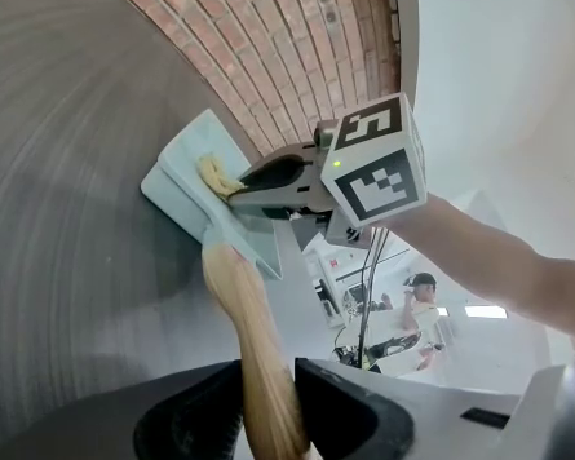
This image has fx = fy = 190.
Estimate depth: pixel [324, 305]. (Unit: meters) 1.257
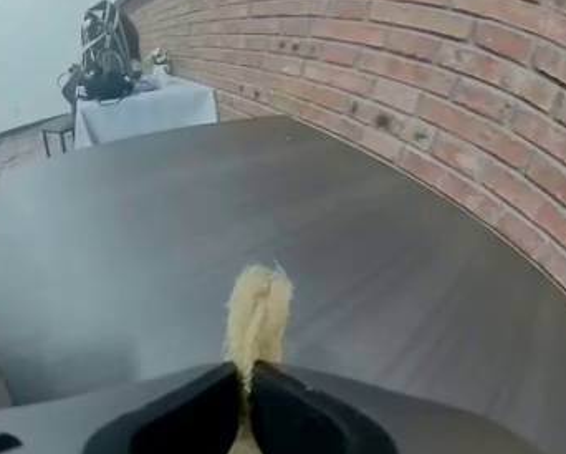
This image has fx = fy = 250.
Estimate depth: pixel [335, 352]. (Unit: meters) 0.214
